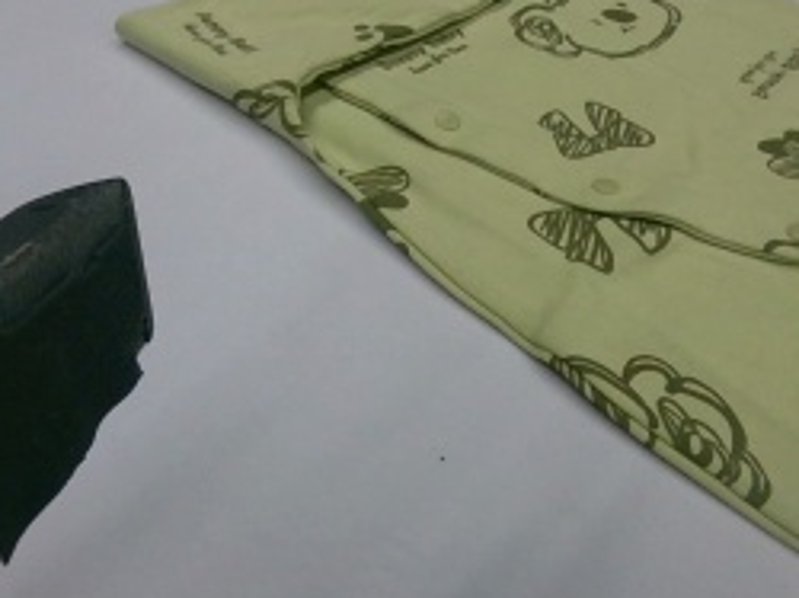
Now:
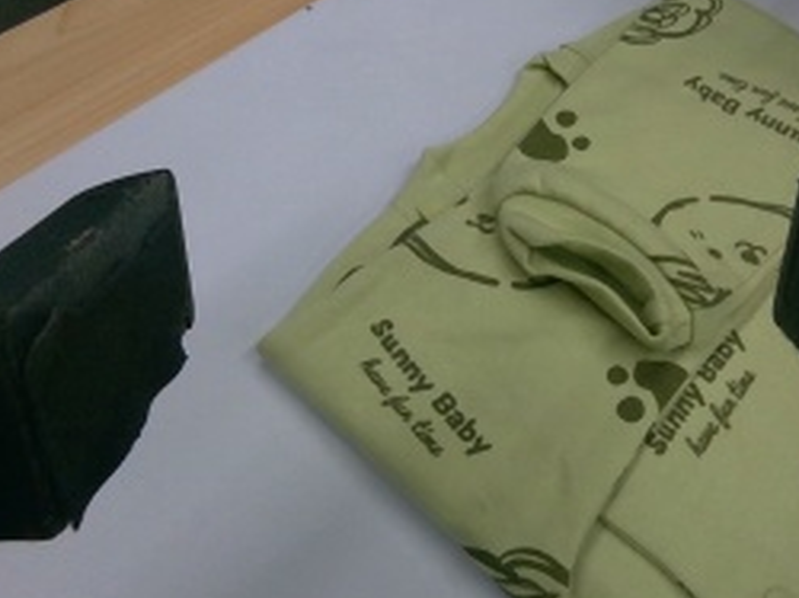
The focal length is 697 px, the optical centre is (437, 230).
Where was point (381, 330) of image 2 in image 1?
[203, 15]
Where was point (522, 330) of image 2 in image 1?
[300, 13]
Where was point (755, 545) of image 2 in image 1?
[443, 104]
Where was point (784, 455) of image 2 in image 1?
[477, 73]
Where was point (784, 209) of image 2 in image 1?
out of view
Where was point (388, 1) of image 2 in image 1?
out of view
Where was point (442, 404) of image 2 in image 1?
[235, 40]
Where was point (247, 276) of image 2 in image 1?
[120, 11]
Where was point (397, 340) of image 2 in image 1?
[213, 18]
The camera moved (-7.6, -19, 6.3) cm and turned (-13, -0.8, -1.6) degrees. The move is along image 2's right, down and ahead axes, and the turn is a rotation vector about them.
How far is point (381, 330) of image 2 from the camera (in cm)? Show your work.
Same point in image 1: (203, 15)
Lens distortion: small
With the camera's turn undone = (203, 15) rotated by (13, 0.8, 1.6) degrees = (199, -180)
Shift in y = -180 - 330 = -510 px
Pixels from centre = -180 - 230 = -410 px
Depth = (focal length * move down - pixels from centre * move ahead) / shift = (697 * (-19) - (-410) * 6.3) / (-510) = (-13243 - (-2583)) / (-510) = -10660 / (-510) = 20.9 cm
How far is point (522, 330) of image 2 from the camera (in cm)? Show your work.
Same point in image 1: (300, 13)
Lens distortion: small
With the camera's turn undone = (300, 13) rotated by (13, 0.8, 1.6) degrees = (305, -180)
Shift in y = -180 - 330 = -510 px
Pixels from centre = -180 - 230 = -410 px
Depth = (focal length * move down - pixels from centre * move ahead) / shift = (697 * (-19) - (-410) * 6.3) / (-510) = (-13243 - (-2583)) / (-510) = -10660 / (-510) = 20.9 cm
